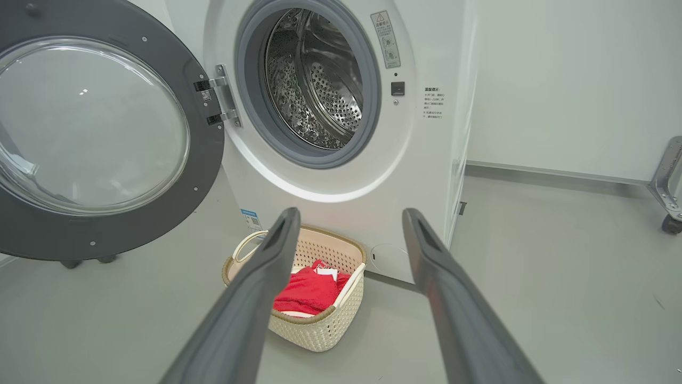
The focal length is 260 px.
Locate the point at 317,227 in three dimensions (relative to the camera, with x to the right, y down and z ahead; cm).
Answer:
(-5.9, 3.4, 65.4)

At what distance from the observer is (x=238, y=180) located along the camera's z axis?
2.329ft

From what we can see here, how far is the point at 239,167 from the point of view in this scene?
26.49 inches

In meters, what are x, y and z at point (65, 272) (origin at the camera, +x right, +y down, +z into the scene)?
(-0.950, 0.202, 0.856)

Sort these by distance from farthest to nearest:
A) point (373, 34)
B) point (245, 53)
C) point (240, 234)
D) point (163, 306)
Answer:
point (240, 234) > point (163, 306) > point (245, 53) > point (373, 34)

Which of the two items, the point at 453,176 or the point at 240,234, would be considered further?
the point at 240,234

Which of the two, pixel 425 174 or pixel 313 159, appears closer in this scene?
pixel 425 174

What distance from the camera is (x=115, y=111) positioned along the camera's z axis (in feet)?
1.382

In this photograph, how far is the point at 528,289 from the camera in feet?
1.973

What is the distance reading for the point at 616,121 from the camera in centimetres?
72.0

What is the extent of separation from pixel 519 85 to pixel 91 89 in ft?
3.443

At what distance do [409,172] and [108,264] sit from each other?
3.350ft

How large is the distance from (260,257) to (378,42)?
0.426 metres

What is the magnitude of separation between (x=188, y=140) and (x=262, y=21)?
0.859 feet

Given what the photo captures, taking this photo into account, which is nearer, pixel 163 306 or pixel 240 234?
pixel 163 306

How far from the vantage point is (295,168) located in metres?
0.610

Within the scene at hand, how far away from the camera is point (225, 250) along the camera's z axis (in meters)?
0.853

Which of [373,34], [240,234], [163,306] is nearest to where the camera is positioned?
[373,34]

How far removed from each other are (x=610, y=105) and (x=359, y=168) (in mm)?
784

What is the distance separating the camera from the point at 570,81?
726mm

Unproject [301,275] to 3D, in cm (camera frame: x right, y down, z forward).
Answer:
(-9.4, 14.6, 62.2)

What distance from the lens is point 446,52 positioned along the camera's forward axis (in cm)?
35.0

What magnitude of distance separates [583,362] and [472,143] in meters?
0.733
